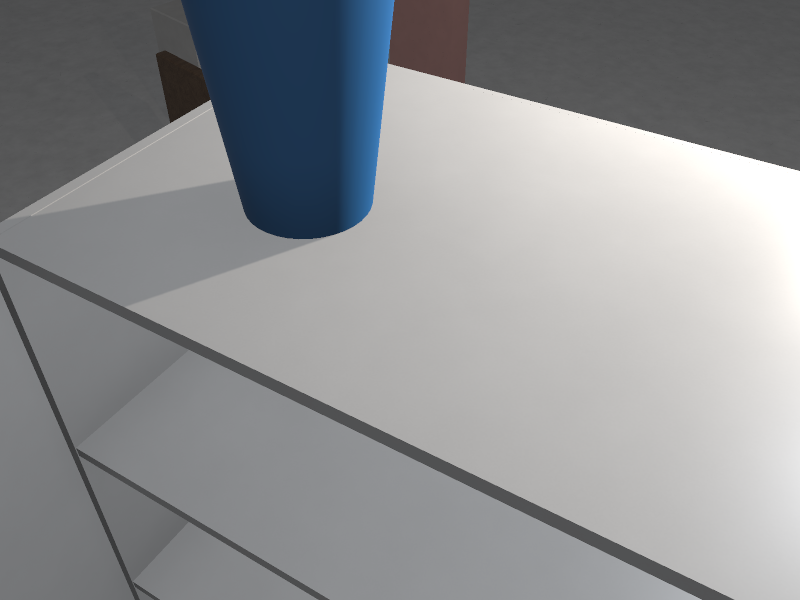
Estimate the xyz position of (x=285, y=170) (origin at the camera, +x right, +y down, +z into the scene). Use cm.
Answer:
(-4.3, -4.9, 29.6)

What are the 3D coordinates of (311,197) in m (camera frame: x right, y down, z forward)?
(-0.034, -0.040, 0.306)

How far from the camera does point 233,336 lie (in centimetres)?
27.8

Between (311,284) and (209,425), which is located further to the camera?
(209,425)

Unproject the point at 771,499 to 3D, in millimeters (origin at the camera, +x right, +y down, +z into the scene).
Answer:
(107, 57, 227)

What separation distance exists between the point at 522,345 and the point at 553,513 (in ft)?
0.22

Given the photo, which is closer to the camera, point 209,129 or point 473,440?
point 473,440

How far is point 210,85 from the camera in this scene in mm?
287

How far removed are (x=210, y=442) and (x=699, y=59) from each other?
128.67 inches

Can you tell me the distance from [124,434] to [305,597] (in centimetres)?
15.9

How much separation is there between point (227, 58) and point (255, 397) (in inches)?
8.49

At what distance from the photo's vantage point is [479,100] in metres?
0.41

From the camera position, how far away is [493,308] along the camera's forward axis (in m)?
0.29

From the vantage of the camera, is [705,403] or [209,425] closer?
[705,403]

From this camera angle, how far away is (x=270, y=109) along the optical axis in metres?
0.28

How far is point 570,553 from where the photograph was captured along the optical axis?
1.185 feet

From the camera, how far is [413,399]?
256mm

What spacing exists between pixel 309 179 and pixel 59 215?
0.381 ft

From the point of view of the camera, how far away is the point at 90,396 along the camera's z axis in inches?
15.89

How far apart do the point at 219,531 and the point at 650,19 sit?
364.7cm

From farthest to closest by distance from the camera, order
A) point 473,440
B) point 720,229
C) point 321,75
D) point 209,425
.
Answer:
1. point 209,425
2. point 720,229
3. point 321,75
4. point 473,440

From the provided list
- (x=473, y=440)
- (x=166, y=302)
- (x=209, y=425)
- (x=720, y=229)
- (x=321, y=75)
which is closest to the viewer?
(x=473, y=440)

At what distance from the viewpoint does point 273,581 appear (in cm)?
49.4
